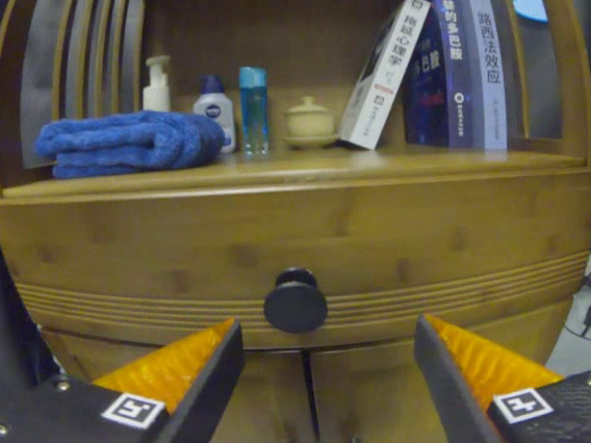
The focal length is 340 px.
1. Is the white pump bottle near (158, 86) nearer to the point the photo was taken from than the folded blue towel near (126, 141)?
no
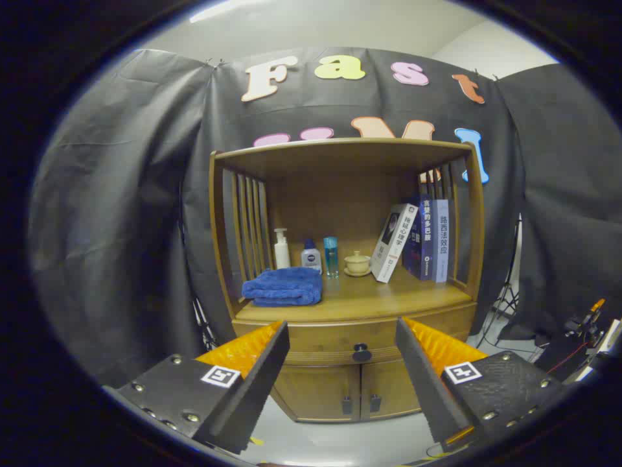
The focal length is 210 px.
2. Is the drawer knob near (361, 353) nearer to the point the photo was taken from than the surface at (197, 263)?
yes
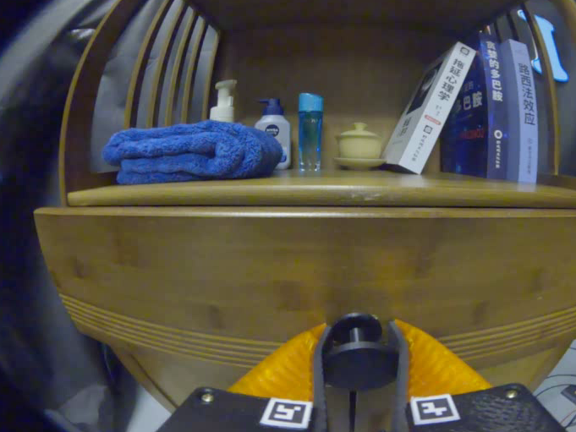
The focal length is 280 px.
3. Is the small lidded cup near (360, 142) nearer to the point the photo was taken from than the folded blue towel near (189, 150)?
no
